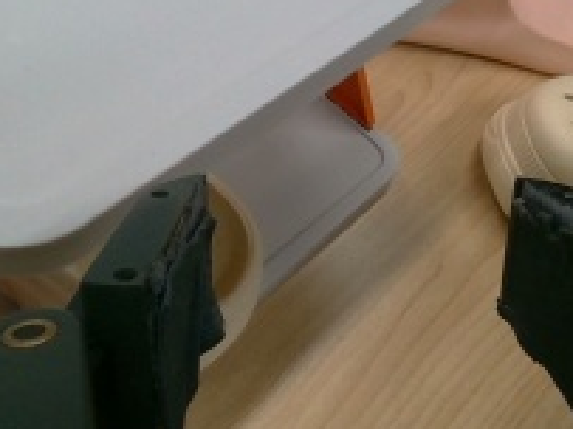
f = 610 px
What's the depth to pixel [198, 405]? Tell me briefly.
About 27.3 cm from the camera.
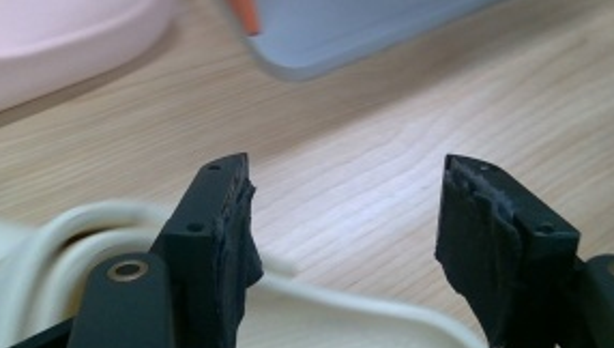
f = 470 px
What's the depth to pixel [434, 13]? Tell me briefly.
About 28.9 cm from the camera.
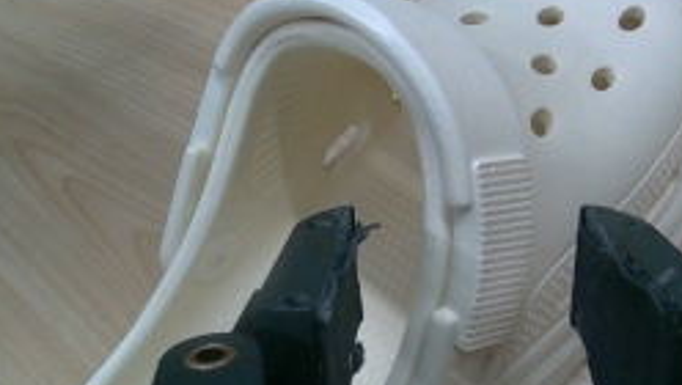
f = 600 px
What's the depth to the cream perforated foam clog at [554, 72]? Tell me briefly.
About 14.6 cm from the camera.
